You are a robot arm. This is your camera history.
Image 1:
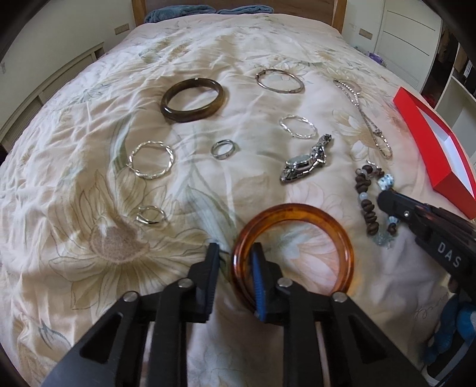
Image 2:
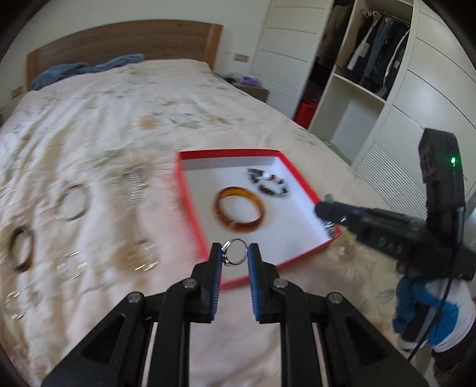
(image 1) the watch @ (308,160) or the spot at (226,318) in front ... spot at (226,318)
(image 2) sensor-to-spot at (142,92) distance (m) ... 0.59
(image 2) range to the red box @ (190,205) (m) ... 0.21
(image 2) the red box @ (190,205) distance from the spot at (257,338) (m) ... 0.17
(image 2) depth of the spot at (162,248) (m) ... 0.21
